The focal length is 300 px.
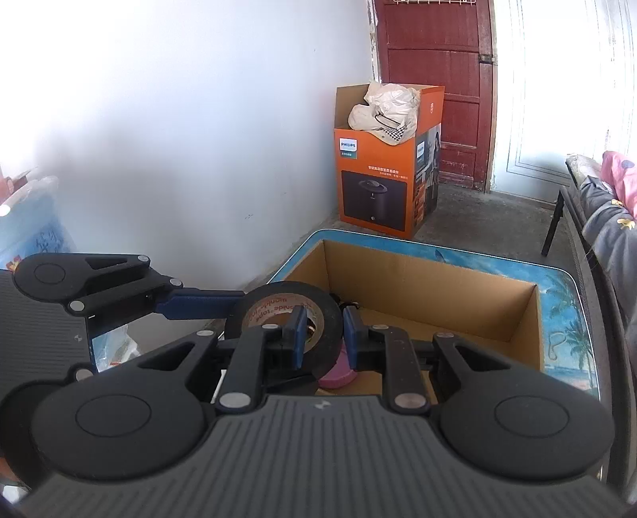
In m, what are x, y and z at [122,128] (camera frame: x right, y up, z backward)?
(-0.556, 0.325, -0.648)

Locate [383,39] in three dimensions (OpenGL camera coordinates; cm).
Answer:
(41.6, 140.5, -165.8)

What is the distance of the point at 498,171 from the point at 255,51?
64.97 inches

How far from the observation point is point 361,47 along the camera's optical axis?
1609 millimetres

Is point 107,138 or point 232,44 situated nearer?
point 107,138

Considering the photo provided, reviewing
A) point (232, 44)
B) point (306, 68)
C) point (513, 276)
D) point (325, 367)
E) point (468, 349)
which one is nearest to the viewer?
point (468, 349)

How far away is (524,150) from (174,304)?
2.08 m

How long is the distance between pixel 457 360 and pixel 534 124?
2033 mm

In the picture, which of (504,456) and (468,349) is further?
(468,349)

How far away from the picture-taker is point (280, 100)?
3.781 feet

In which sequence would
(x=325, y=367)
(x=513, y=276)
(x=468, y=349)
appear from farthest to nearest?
(x=513, y=276)
(x=325, y=367)
(x=468, y=349)

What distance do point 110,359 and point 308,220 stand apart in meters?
1.17

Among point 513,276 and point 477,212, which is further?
point 477,212

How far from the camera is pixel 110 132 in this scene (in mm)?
619

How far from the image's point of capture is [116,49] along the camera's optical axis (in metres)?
0.54

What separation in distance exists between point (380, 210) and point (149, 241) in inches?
42.22

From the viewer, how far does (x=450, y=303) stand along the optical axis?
0.38m

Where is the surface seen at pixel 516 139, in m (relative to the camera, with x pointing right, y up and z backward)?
(1.252, 0.683, -1.538)

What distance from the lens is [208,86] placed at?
0.85m

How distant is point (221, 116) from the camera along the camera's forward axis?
931 mm

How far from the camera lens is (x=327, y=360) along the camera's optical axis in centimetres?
13.6

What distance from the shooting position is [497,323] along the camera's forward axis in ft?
1.16

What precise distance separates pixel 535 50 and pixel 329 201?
5.407 ft
